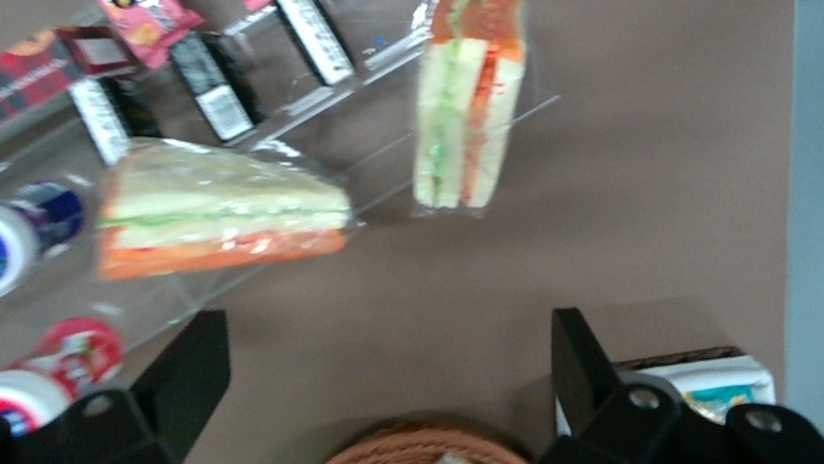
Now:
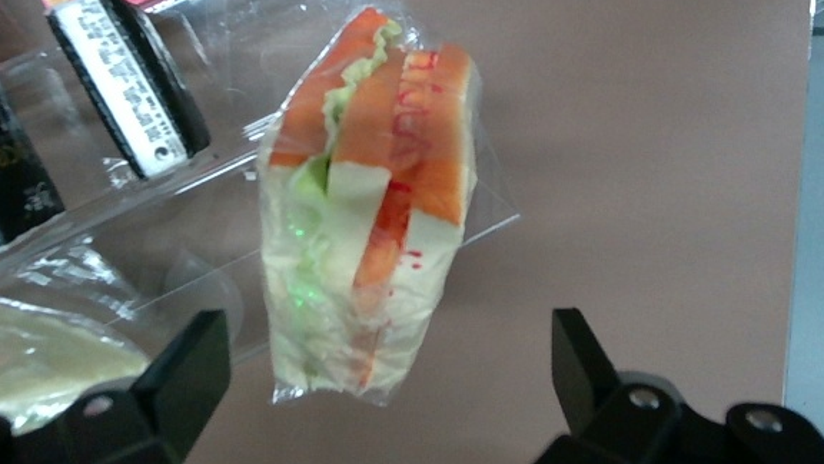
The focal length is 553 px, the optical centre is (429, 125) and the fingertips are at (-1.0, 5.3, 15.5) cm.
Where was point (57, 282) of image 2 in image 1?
[279, 154]
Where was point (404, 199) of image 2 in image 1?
[497, 57]
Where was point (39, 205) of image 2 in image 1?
[260, 111]
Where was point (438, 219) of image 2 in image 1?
[512, 62]
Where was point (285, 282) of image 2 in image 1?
[432, 115]
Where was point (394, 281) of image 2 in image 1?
[490, 102]
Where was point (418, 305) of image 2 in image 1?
[502, 121]
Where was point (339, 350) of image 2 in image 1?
[458, 162]
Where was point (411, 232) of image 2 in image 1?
[498, 72]
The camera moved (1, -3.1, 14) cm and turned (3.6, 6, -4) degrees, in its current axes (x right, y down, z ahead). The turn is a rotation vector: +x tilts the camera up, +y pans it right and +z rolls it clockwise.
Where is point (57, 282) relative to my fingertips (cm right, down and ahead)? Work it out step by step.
Same point in image 1: (279, 154)
Lens distortion: small
Without the rotation = (279, 154) rotated by (-3.6, -6, 4) degrees = (211, 178)
Disparity in x = 211 - 57 = 154 px
Pixels from centre = 211 - 429 = -218 px
Depth = (focal length * move right - pixels from centre * move ahead) / disparity = (553 * 1 - (-218) * 14) / 154 = (553 - (-3052)) / 154 = 3605 / 154 = 23.4 cm
Right of the camera: about -15.9 cm
Down from the camera: about 6.7 cm
From the fingertips = (right, down, depth) - fingertips = (-15.9, 6.7, 23.4) - (-1.0, 5.3, 15.5) = (-14.9, 1.4, 7.9) cm
Between the fingers? no
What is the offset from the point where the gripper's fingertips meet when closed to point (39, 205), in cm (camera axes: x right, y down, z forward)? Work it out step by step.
Same point in image 1: (260, 111)
Lens distortion: small
Without the rotation = (260, 111) rotated by (-3.6, -6, 4) degrees = (195, 132)
Disparity in x = 195 - 39 = 156 px
Pixels from centre = 195 - 429 = -234 px
Depth = (focal length * move right - pixels from centre * move ahead) / disparity = (553 * 1 - (-234) * 14) / 156 = (553 - (-3276)) / 156 = 3829 / 156 = 24.5 cm
Right of the camera: about -17.5 cm
Down from the camera: about 3.6 cm
From the fingertips = (right, down, depth) - fingertips = (-17.5, 3.6, 24.5) - (-1.0, 5.3, 15.5) = (-16.5, -1.7, 9.0) cm
Between the fingers? no
